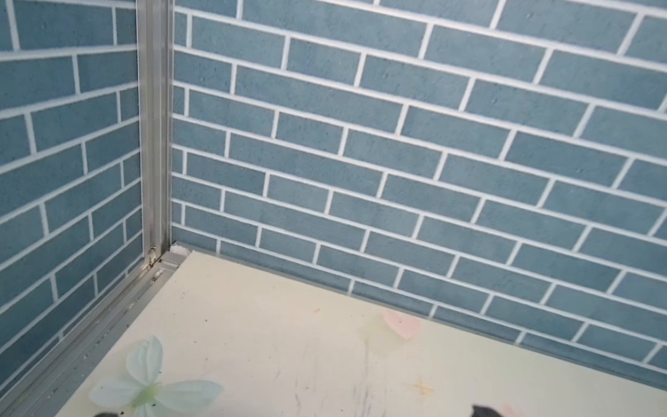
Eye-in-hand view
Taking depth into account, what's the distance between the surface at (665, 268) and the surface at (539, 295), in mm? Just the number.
135
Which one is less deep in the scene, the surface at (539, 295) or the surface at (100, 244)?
surface at (100, 244)
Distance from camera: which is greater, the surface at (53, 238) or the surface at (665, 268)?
surface at (665, 268)
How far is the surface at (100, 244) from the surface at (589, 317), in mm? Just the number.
651
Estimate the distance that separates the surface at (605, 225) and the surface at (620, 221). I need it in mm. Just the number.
14
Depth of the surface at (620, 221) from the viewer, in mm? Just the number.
462
